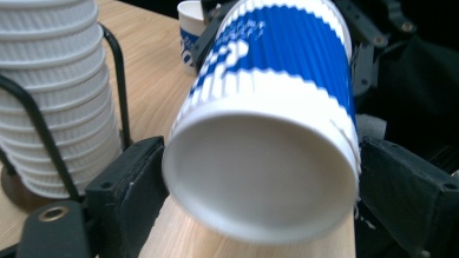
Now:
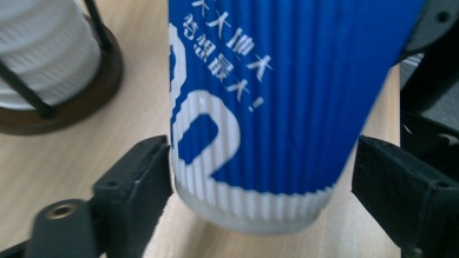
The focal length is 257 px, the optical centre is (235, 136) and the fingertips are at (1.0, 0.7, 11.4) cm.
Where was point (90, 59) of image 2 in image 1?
[113, 153]
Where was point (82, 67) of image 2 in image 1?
[106, 158]
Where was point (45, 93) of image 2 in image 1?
[75, 176]
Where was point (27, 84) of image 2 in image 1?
[66, 168]
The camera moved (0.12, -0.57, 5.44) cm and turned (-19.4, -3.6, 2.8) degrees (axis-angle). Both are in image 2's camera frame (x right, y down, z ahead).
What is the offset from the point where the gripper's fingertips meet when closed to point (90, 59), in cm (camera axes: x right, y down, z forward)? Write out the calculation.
In image 1: (113, 153)
Lens distortion: small
Without the rotation = (113, 153) rotated by (19.4, 3.6, -2.8) degrees = (128, 71)
Parallax in x = 128 - 90 = 38 px
Pixels from centre = 128 - 235 = -107 px
Depth = (focal length * move right - pixels from centre * move ahead) / parallax = (257 * 0.12 - (-107) * 5.44) / 38 = (30.84 - (-582.08)) / 38 = 612.92 / 38 = 16.1 cm
Right of the camera = (x - centre x) * depth / focal length = (90 - 235) * 16.1 / 257 = -9.1 cm
Down from the camera = (y - centre y) * depth / focal length = (59 - 136) * 16.1 / 257 = -4.8 cm
From the fingertips = (right, down, depth) - fingertips = (-9.1, -4.8, 16.1) - (1.0, 0.7, 11.4) = (-10.1, -5.5, 4.7) cm
If I closed now, would that point be between the fingertips? no
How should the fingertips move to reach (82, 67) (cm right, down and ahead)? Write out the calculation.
In image 1: (106, 158)
Lens distortion: small
Without the rotation = (106, 158) rotated by (19.4, 3.6, -2.8) degrees = (122, 76)
Parallax in x = 122 - 82 = 40 px
Pixels from centre = 122 - 235 = -113 px
Depth = (focal length * move right - pixels from centre * move ahead) / parallax = (257 * 0.12 - (-113) * 5.44) / 40 = (30.84 - (-614.72)) / 40 = 645.56 / 40 = 16.1 cm
Right of the camera = (x - centre x) * depth / focal length = (82 - 235) * 16.1 / 257 = -9.6 cm
Down from the camera = (y - centre y) * depth / focal length = (67 - 136) * 16.1 / 257 = -4.3 cm
From the fingertips = (right, down, depth) - fingertips = (-9.6, -4.3, 16.1) - (1.0, 0.7, 11.4) = (-10.6, -5.0, 4.7) cm
If I closed now, would that point be between the fingertips? no
